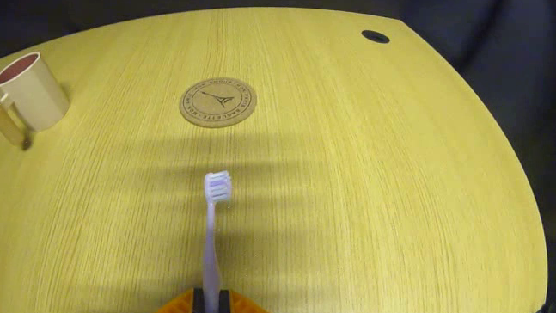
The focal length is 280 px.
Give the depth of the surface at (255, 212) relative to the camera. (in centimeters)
Maybe 23.1 centimeters.
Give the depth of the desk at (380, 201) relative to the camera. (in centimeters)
Maybe 25.0 centimeters.
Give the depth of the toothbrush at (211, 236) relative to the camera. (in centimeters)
Maybe 15.3 centimeters.
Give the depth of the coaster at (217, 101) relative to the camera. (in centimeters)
Maybe 31.0 centimeters.
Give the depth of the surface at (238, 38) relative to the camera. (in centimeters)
Maybe 41.9 centimeters.
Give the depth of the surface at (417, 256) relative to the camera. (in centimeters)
Maybe 21.9 centimeters.
